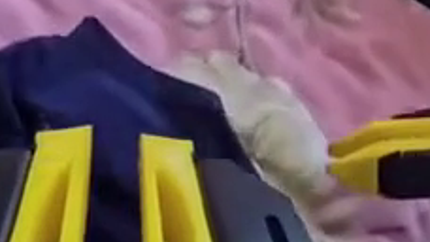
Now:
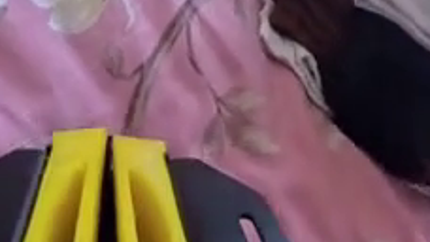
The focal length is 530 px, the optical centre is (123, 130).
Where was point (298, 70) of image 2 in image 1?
out of view
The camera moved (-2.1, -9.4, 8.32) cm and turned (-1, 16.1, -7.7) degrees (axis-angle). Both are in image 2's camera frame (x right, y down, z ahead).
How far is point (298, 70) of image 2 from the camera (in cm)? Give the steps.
In image 1: out of view, so can't triangulate
Depth: about 40.5 cm
